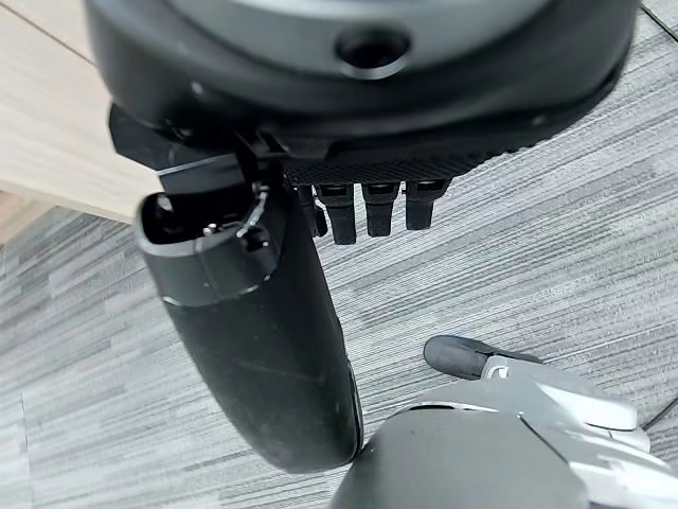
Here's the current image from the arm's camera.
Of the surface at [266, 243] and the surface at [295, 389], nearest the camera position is the surface at [266, 243].
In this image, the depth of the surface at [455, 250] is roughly 58.9 cm.
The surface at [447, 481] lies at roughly 10.2 cm from the camera.
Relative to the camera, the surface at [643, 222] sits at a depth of 50.2 cm.
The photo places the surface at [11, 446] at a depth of 98.0 cm.
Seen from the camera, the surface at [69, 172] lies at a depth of 43.2 cm.
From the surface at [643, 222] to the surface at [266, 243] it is 66.7 cm.
